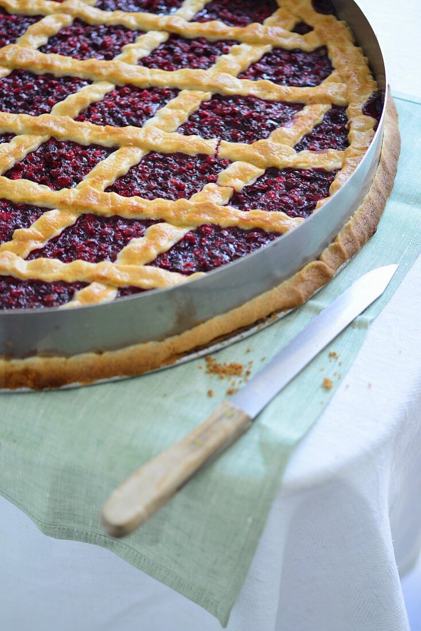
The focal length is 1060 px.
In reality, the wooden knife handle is 2 centimeters wide.
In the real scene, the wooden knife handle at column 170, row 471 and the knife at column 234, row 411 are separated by 5 centimeters, point to point.
